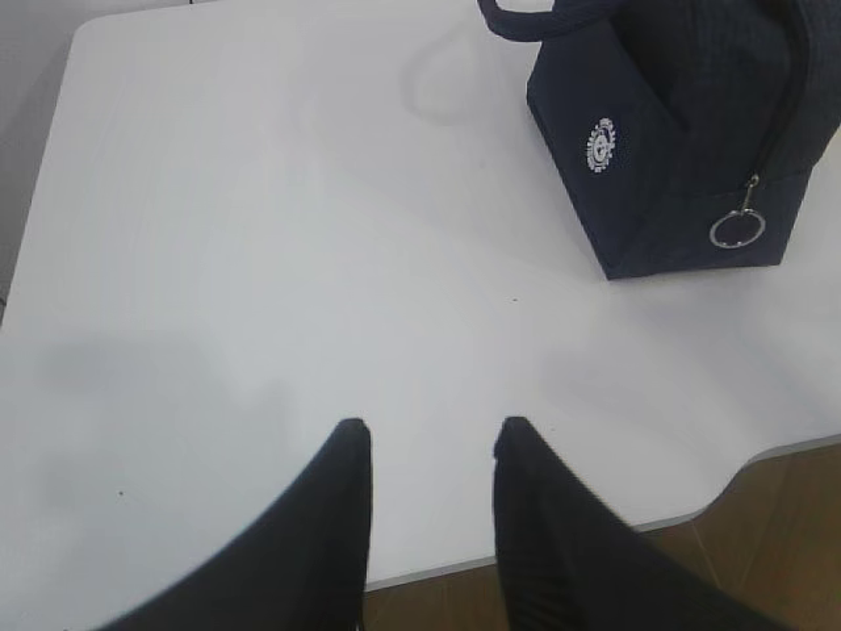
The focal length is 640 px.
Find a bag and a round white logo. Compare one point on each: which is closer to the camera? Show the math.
Bag: pixel (687, 115), depth ~ 35.6 cm
Round white logo: pixel (602, 138), depth ~ 43.7 cm
Comparison: 35.6 < 43.7
Closer: bag
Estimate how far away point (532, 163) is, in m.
0.521
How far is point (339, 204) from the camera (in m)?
0.502
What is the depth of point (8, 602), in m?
0.337
